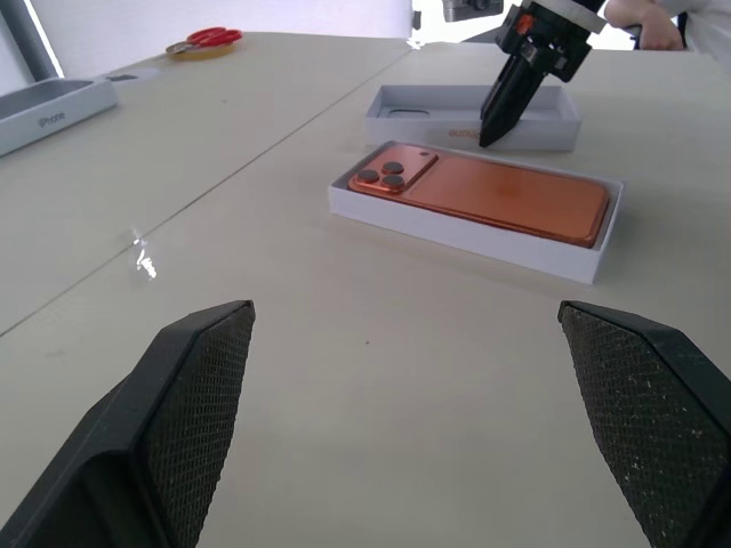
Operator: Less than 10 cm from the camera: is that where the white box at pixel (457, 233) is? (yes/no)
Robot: no
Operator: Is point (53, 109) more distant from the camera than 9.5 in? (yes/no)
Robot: yes
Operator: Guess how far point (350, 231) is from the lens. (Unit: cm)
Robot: 29.6 cm
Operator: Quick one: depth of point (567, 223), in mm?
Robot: 254 mm
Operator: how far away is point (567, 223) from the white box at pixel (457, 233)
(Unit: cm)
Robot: 6.1 cm
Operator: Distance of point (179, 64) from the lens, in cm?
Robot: 68.7 cm
